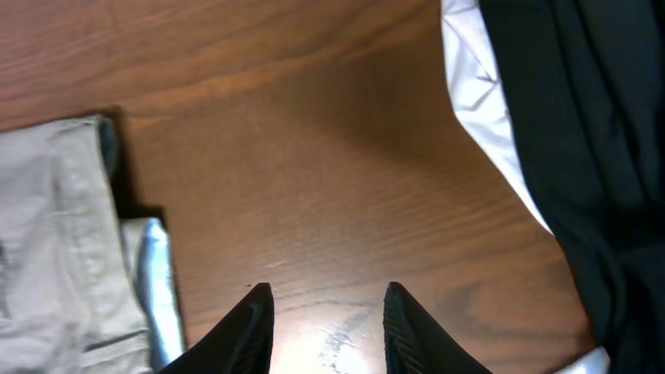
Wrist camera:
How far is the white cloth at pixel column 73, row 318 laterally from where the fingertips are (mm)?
202 mm to the left
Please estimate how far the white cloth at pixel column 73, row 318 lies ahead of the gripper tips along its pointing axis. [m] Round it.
0.12 m
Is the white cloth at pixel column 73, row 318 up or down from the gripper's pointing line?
down
